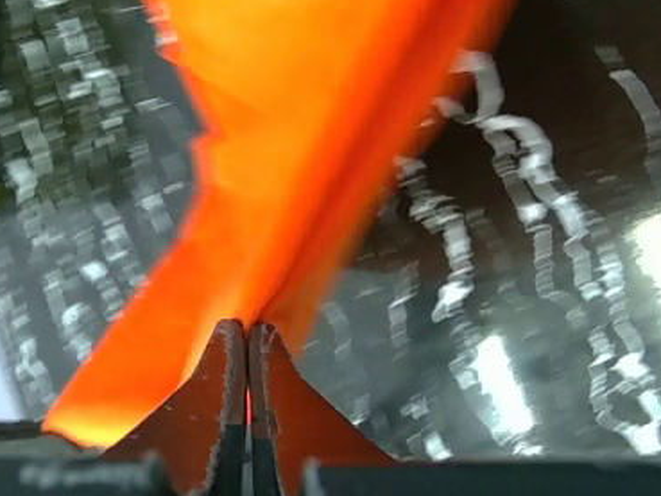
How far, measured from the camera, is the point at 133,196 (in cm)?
50.3

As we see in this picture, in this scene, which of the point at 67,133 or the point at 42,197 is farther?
the point at 42,197

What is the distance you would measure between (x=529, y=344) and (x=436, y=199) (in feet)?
0.24

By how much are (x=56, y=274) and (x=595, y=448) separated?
1.635 feet

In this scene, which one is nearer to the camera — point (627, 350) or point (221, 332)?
point (221, 332)

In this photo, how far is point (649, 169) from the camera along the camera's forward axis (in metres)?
0.26

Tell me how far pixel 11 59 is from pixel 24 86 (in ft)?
0.10

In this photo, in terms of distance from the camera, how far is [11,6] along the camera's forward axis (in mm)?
569

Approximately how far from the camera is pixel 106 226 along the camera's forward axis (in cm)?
54.3

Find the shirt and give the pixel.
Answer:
(321,6)

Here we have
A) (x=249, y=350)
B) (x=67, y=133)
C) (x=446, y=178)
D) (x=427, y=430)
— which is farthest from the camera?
(x=67, y=133)

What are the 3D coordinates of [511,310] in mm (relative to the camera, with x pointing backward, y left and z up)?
(-309, -76, -27)

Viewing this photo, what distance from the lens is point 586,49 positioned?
0.858 feet

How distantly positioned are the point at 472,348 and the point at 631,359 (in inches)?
2.77

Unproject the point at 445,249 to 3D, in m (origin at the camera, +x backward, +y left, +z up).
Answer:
(-0.325, -0.051, -0.001)

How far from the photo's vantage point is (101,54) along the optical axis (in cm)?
48.8

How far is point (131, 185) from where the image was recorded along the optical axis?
502 mm

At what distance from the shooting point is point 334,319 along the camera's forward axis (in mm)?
387
